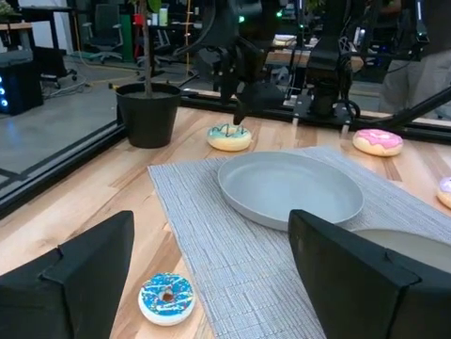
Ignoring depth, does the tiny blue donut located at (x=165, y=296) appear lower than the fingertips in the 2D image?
yes

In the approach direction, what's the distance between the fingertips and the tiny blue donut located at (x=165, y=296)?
11 centimetres

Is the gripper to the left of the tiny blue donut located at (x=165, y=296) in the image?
no

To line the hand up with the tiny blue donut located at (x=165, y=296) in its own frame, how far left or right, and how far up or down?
left by 3 centimetres and down by 13 centimetres

